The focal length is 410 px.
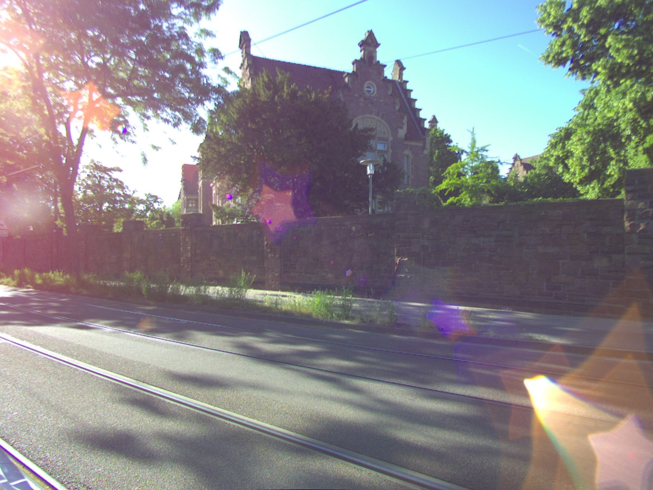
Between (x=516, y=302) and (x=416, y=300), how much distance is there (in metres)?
2.32

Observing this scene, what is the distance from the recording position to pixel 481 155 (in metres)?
46.3

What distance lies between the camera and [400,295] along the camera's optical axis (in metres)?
10.6

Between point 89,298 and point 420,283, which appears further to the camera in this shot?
point 89,298

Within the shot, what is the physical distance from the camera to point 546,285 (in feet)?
28.9

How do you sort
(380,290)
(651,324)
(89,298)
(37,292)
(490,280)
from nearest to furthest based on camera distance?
1. (651,324)
2. (490,280)
3. (380,290)
4. (89,298)
5. (37,292)

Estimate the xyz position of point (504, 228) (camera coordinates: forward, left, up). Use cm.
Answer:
(929, -397, 37)

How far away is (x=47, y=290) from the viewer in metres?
15.6

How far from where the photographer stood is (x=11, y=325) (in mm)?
8327

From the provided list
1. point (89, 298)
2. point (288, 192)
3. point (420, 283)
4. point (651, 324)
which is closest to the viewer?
point (651, 324)

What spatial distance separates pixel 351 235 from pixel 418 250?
2075mm

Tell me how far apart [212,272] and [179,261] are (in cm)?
219

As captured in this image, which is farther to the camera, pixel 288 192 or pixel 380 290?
pixel 288 192

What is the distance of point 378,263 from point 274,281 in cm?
383

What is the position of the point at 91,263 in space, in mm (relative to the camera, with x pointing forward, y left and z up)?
(21255, 12582, -949)

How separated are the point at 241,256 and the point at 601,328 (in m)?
10.6

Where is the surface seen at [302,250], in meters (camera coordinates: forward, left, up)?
(12.73, 0.76, -0.16)

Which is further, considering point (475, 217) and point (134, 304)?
point (134, 304)

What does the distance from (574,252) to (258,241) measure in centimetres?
914

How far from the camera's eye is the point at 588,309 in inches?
327

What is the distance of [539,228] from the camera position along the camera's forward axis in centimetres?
889

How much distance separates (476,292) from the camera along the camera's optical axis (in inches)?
380

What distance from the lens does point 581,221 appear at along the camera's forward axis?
8.45m
